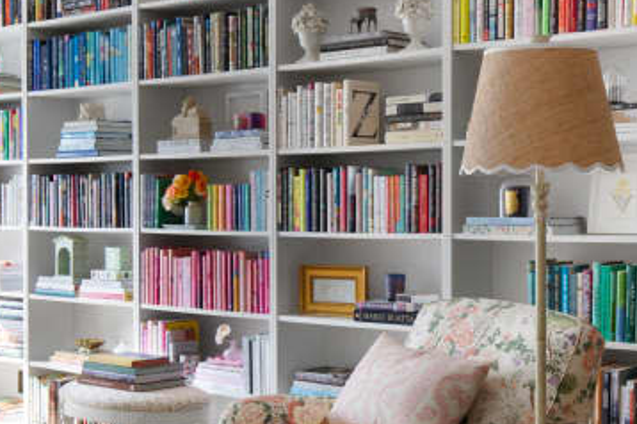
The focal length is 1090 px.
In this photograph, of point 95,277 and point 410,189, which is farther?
point 95,277

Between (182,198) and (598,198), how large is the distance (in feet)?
5.94

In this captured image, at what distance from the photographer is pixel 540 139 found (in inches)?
97.7

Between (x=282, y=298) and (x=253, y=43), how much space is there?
1.07 m

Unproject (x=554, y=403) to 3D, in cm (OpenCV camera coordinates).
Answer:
(63, 51, 291)

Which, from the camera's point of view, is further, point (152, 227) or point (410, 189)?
point (152, 227)

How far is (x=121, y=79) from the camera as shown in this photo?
5.08 metres

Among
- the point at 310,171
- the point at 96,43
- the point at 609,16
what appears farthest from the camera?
the point at 96,43

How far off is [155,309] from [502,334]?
2246 millimetres

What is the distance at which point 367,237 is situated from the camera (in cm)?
421

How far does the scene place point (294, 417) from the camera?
3.28 metres

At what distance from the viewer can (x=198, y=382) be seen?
4.76m

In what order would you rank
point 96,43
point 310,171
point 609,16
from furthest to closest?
point 96,43 → point 310,171 → point 609,16

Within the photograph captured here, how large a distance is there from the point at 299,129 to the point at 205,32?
71 centimetres

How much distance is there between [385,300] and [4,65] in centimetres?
286

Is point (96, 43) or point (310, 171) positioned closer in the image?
point (310, 171)

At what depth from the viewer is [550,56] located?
2.50m

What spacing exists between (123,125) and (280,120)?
42.2 inches

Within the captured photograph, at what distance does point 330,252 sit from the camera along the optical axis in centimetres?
465

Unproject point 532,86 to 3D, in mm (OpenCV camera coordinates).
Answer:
(492, -287, 2498)

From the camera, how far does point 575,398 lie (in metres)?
2.94

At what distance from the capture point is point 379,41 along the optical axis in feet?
13.7

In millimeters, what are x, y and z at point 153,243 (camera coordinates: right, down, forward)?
(-780, 148, 5146)
